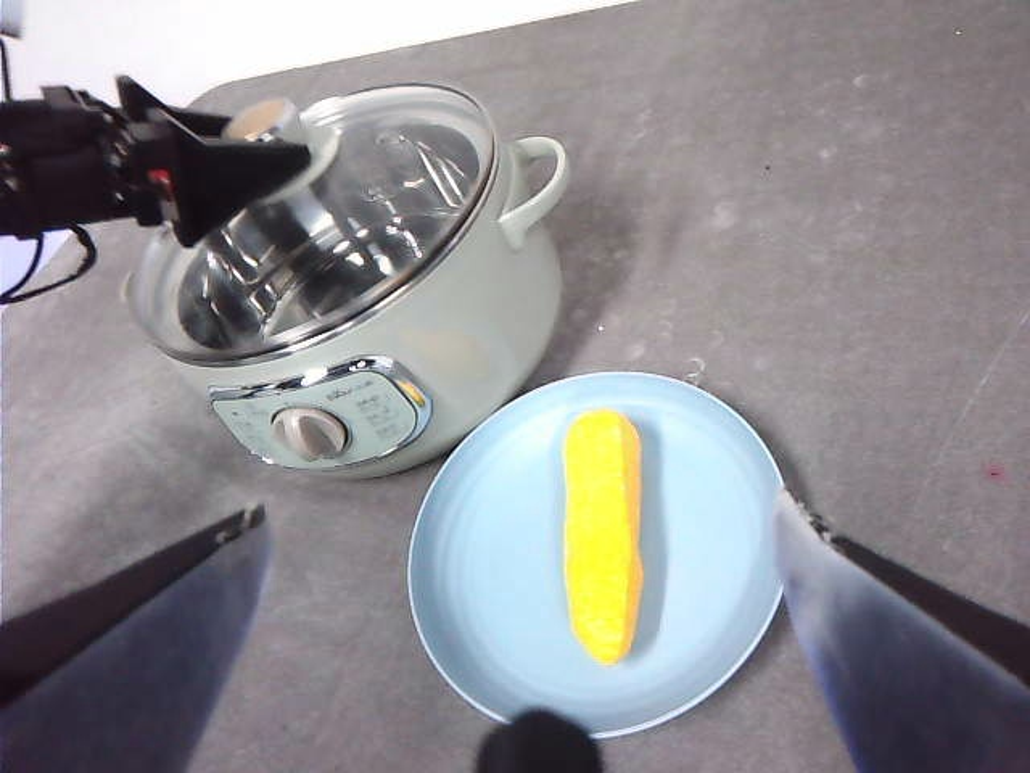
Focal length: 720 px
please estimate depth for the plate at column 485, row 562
40.5 cm
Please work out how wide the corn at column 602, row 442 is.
3.6 cm
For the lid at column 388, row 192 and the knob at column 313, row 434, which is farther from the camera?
the lid
